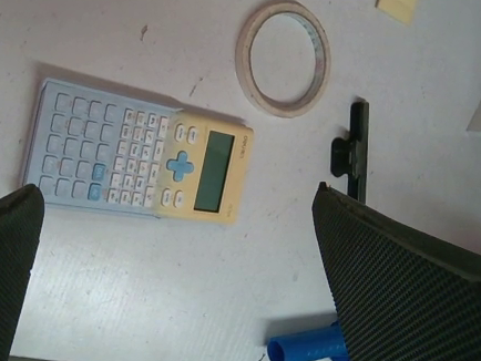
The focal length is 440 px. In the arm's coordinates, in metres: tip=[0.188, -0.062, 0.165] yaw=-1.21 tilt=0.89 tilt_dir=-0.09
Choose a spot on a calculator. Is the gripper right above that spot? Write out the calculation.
Calculator: pixel (111, 153)
Where the gripper would land: (72, 151)
Offset right in the picture ≈ 0.025 m
Offset up in the picture ≈ -0.003 m
Picture right, in the arm's axes = (cos(yaw), sin(yaw)) = (cos(-1.21), sin(-1.21)) = (0.353, -0.936)
Picture up, in the arm's axes = (-sin(yaw), cos(yaw)) = (0.936, 0.353)
Move = offset right × picture right + offset up × picture up = 0.025 × (0.353, -0.936) + (-0.003) × (0.936, 0.353) = (0.006, -0.024) m
Goal = tip + move = (0.188, -0.062) + (0.006, -0.024) = (0.194, -0.086) m
Length of the move = √(0.006² + (-0.024)²) = 0.025 m
Lined up (within 0.02 m)? 0.025 ≥ 0.02, so no
